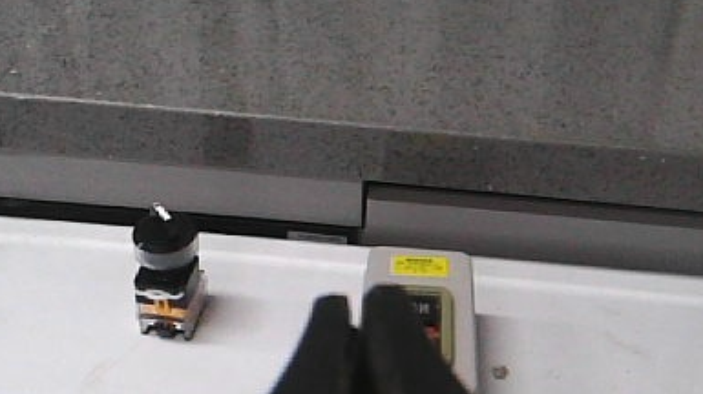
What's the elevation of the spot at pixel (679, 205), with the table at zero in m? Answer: 0.060 metres
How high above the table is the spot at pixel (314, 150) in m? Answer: 0.075 metres
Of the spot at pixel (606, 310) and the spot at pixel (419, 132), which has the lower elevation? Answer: the spot at pixel (606, 310)
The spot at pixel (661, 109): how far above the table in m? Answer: 0.094 metres
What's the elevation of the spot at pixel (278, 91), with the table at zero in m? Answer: 0.094 metres
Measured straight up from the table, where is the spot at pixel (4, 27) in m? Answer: 0.094 metres
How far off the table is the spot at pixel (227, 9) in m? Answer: 0.093 metres
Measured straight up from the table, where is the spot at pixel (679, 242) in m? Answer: 0.020 metres
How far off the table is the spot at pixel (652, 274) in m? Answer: 0.000 metres
